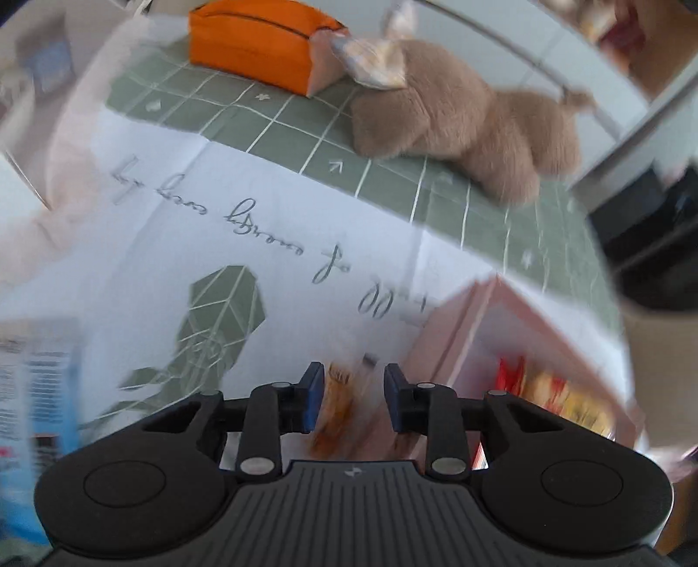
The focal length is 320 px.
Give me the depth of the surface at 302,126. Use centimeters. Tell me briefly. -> Approximately 25.5 centimetres.
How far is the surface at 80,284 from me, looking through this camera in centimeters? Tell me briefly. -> 15.6 centimetres or so.
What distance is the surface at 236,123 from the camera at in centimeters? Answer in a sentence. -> It's about 23.7 centimetres away.
